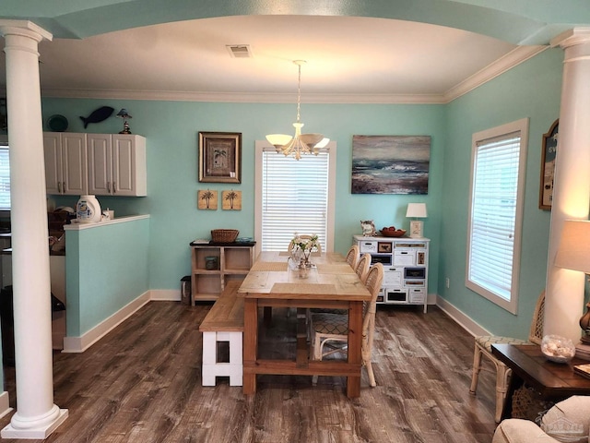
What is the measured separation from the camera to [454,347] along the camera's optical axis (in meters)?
3.75

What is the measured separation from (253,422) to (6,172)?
4.83 meters

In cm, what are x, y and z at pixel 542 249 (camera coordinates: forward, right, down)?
(299, 192, 22)

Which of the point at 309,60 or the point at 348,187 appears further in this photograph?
the point at 348,187

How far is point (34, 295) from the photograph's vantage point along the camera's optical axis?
2.26 meters

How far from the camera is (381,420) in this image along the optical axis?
251 centimetres

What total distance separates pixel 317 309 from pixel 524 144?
2254 mm

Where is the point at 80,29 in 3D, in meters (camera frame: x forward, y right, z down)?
(2.28, -1.27, -1.13)

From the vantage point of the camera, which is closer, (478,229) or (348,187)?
(478,229)

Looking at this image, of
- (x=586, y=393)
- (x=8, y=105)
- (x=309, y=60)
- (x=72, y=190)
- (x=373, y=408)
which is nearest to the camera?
(x=586, y=393)

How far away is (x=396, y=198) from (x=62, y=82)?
4396mm

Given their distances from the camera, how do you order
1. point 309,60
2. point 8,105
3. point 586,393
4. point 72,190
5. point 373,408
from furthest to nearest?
1. point 72,190
2. point 309,60
3. point 373,408
4. point 8,105
5. point 586,393

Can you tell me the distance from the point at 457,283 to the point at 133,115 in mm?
4604

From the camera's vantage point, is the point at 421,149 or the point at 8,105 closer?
the point at 8,105

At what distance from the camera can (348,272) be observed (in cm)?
337

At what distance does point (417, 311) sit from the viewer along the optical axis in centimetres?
492

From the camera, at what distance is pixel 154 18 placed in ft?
7.30

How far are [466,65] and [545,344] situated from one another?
2772 mm

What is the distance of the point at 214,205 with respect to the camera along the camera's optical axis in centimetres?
515

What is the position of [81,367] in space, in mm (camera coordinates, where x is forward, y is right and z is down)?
(3211, -1778, 1218)

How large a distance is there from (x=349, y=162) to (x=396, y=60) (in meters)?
1.67

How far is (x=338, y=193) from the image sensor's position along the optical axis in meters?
5.16

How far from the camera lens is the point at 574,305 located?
217 centimetres
